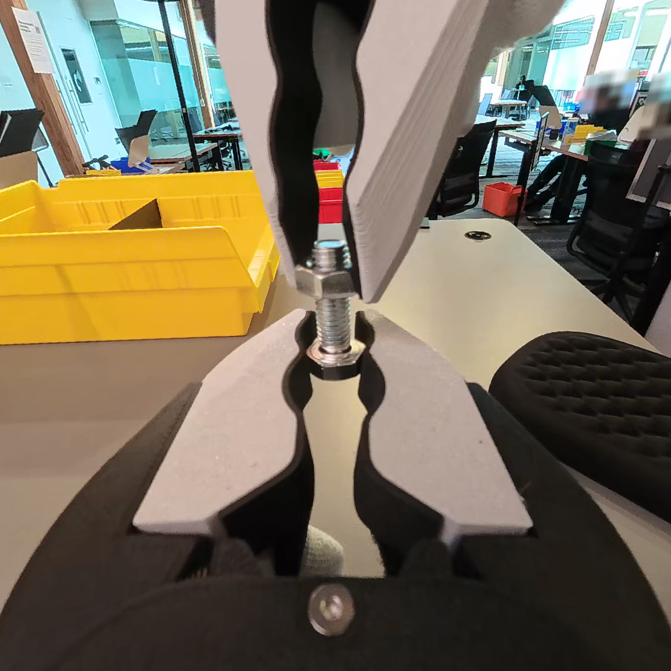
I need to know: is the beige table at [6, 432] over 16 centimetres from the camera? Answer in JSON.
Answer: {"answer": true}
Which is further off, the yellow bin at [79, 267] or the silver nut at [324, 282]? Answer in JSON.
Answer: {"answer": "yellow bin"}
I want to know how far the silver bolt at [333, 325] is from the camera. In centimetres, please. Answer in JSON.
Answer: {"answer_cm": 10.3}
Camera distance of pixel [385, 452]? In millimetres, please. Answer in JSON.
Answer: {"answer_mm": 74}
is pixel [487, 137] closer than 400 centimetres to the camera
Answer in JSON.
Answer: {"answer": true}
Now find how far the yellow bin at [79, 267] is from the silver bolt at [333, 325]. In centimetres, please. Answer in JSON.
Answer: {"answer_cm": 27.5}
